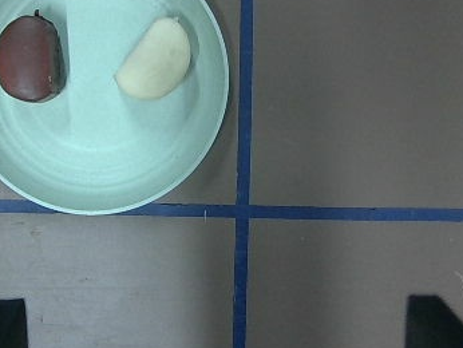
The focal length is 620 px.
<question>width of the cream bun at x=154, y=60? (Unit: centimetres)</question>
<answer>4.2 cm</answer>
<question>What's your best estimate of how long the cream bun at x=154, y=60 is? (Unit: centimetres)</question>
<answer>6.0 cm</answer>
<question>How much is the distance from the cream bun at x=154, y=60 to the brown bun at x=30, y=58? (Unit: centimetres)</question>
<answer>8.8 cm</answer>
